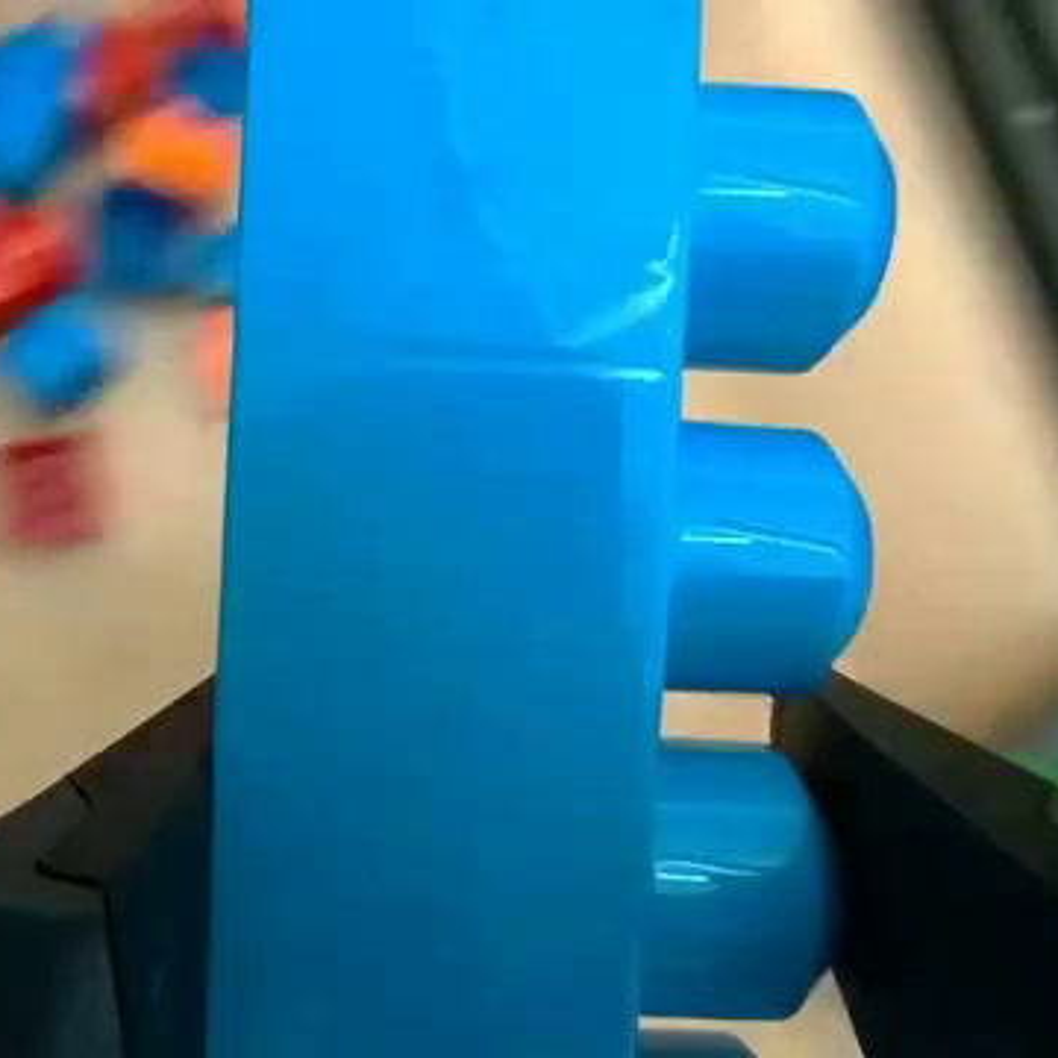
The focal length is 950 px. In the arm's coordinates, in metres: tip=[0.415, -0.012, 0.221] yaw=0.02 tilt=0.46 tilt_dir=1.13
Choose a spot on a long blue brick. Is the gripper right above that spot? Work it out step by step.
Long blue brick: at (462, 504)
Going straight down, the gripper lands at: (528, 692)
Offset right in the image: about -0.016 m
Offset up in the image: about 0.019 m
Image right, in the arm's axes = (cos(yaw), sin(yaw)) = (cos(0.02), sin(0.02)) = (1.000, 0.020)
Image up, in the arm's axes = (-sin(yaw), cos(yaw)) = (-0.020, 1.000)
Move = offset right * image right + offset up * image up = -0.016 * (1.000, 0.020) + 0.019 * (-0.020, 1.000) = (-0.016, 0.019) m
New position = tip + move = (0.415, -0.012) + (-0.016, 0.019) = (0.399, 0.007) m
Distance to move = sqrt((-0.016)^2 + 0.019^2) = 0.025 m
Lined up (within 0.02 m)? 0.025 >= 0.02, so no
